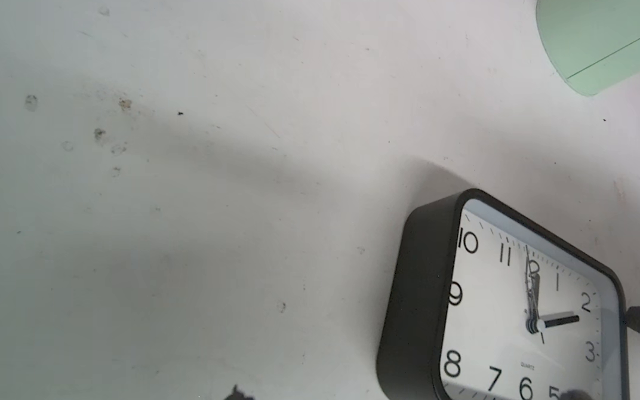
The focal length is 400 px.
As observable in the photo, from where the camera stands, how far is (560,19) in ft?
1.001

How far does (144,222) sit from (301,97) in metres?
0.089

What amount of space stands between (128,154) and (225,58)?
0.196 feet

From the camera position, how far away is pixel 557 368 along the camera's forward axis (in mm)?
197

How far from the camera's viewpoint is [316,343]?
18.4cm

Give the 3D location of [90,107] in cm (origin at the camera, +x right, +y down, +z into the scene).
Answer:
(-8.3, -3.3, 17.4)

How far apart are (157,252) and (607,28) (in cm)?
33.9

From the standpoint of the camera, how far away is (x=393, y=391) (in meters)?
0.183

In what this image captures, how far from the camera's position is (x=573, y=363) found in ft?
0.667

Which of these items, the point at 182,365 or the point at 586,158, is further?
the point at 586,158

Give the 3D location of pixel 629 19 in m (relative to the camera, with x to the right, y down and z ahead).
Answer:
(0.236, -0.131, 0.260)

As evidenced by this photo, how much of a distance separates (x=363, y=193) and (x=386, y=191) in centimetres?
1.5

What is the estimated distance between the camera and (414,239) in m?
0.204

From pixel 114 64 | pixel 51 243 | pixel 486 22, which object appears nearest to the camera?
pixel 51 243

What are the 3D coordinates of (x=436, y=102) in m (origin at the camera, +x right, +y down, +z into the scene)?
(0.076, -0.059, 0.249)

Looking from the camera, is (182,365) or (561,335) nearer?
(182,365)

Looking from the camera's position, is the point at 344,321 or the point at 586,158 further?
the point at 586,158

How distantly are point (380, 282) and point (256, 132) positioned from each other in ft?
0.297

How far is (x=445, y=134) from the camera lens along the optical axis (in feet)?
0.808

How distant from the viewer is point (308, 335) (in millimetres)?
184

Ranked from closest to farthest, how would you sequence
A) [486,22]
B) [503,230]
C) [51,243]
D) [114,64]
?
1. [51,243]
2. [114,64]
3. [503,230]
4. [486,22]

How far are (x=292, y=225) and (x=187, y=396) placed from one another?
0.236 ft

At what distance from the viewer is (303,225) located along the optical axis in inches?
7.67
